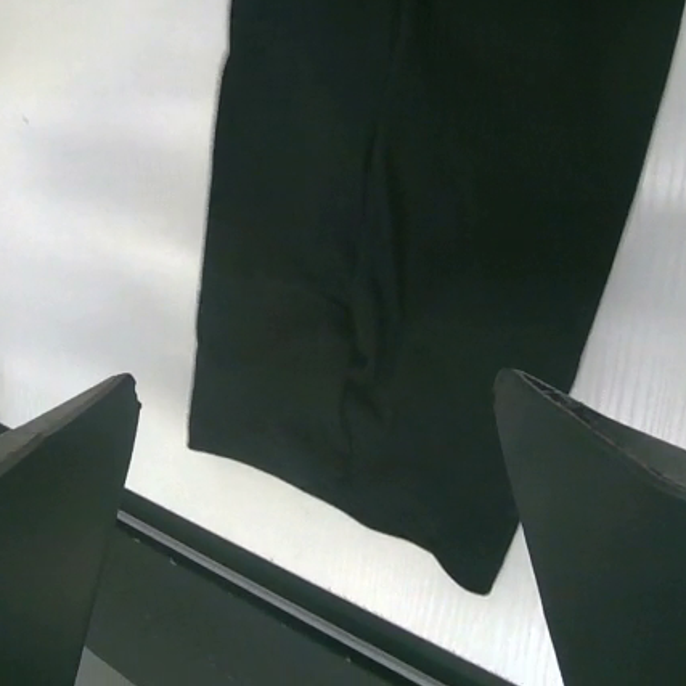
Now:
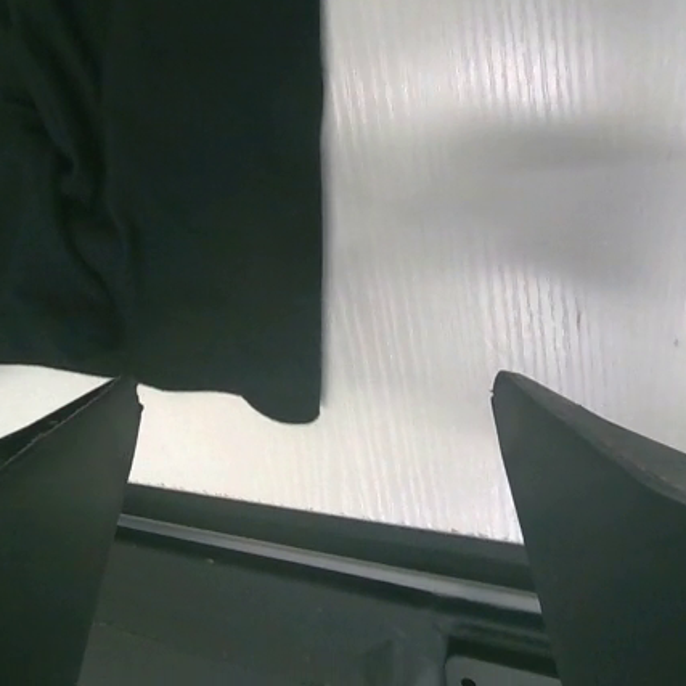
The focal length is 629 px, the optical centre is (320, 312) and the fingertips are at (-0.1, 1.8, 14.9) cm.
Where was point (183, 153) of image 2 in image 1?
[455, 386]
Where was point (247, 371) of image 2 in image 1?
[443, 538]
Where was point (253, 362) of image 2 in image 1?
[450, 533]
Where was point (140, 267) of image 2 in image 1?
[387, 442]
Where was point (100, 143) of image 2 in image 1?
[391, 355]
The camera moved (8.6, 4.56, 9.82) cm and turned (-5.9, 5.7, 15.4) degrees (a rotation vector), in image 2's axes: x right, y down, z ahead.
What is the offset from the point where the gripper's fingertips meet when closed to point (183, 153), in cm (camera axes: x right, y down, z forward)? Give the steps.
In image 1: (455, 386)
Lens distortion: small
Without the rotation = (455, 386) rotated by (5.9, -5.7, -15.4) degrees = (397, 292)
Shift in x = 397 - 183 = 214 px
Pixels from centre = 397 - 320 = 77 px
Depth = (focal length * move right - pixels from centre * move ahead) / shift = (629 * 8.6 - 77 * 9.82) / 214 = (5409.4 - 756.14) / 214 = 4653.26 / 214 = 21.7 cm
Right of the camera = (x - centre x) * depth / focal length = (183 - 320) * 21.7 / 629 = -4.7 cm
Down from the camera = (y - centre y) * depth / focal length = (153 - 312) * 21.7 / 629 = -5.5 cm
From the fingertips = (right, down, depth) - fingertips = (-4.7, -5.5, 21.7) - (-0.1, 1.8, 14.9) = (-4.6, -7.3, 6.8) cm
Between the fingers? no
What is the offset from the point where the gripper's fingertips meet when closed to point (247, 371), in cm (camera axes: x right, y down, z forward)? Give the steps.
In image 1: (443, 538)
Lens distortion: small
Without the rotation = (443, 538) rotated by (5.9, -5.7, -15.4) degrees = (422, 434)
Shift in x = 422 - 247 = 175 px
Pixels from centre = 422 - 320 = 102 px
Depth = (focal length * move right - pixels from centre * move ahead) / shift = (629 * 8.6 - 102 * 9.82) / 175 = (5409.4 - 1001.64) / 175 = 4407.76 / 175 = 25.2 cm
Right of the camera = (x - centre x) * depth / focal length = (247 - 320) * 25.2 / 629 = -2.9 cm
Down from the camera = (y - centre y) * depth / focal length = (371 - 312) * 25.2 / 629 = 2.4 cm
From the fingertips = (right, down, depth) - fingertips = (-2.9, 2.4, 25.2) - (-0.1, 1.8, 14.9) = (-2.8, 0.6, 10.3) cm
Between the fingers? no
